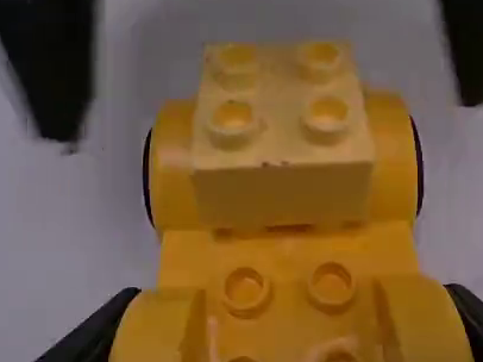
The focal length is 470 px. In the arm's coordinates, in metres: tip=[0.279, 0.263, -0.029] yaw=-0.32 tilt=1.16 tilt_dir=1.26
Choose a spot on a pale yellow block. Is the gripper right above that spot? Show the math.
Pale yellow block: pixel (283, 191)
Spot straight below the gripper: (298, 313)
Gap right in the picture ≈ -0.002 m
Gap up in the picture ≈ 0.014 m
Picture right, in the arm's axes = (cos(yaw), sin(yaw)) = (cos(-0.32), sin(-0.32)) = (0.949, -0.315)
Picture up, in the arm's axes = (-sin(yaw), cos(yaw)) = (0.315, 0.949)
Move = gap right × picture right + gap up × picture up = -0.002 × (0.949, -0.315) + 0.014 × (0.315, 0.949) = (0.003, 0.014) m
Target = tip + move = (0.279, 0.263) + (0.003, 0.014) = (0.282, 0.277) m
Distance to move = √(0.003² + 0.014²) = 0.014 m
Lined up (within 0.02 m)? 0.014 < 0.02, so yes
